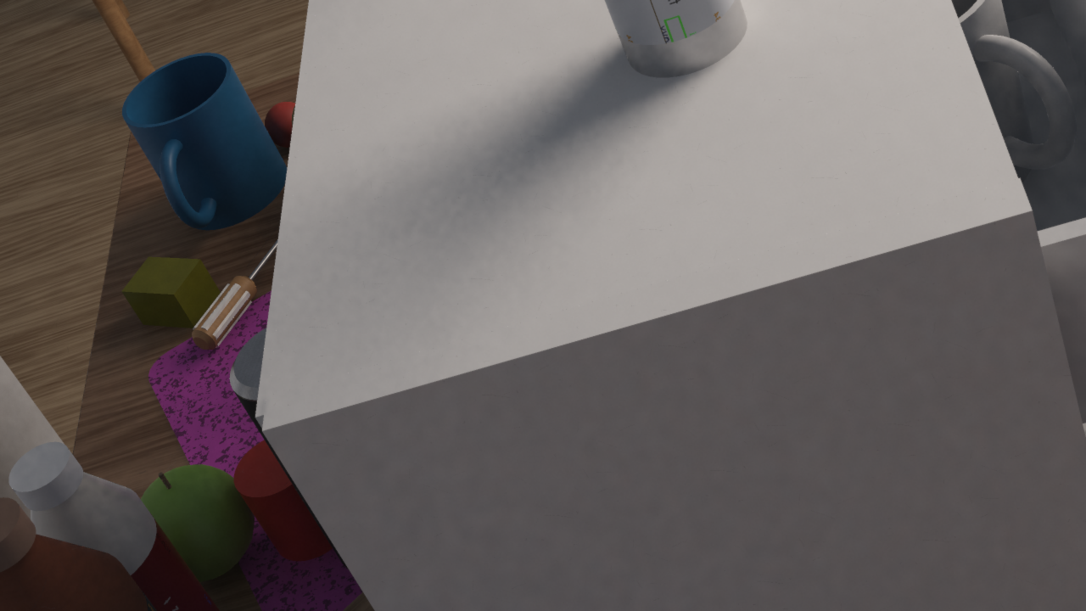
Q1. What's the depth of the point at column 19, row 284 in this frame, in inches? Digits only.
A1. 103.3

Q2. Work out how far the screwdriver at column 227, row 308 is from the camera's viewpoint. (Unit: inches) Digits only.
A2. 44.4

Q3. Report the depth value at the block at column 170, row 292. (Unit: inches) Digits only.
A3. 44.7

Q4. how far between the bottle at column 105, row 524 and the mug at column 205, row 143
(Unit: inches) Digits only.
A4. 15.1

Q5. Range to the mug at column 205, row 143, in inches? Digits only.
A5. 46.5

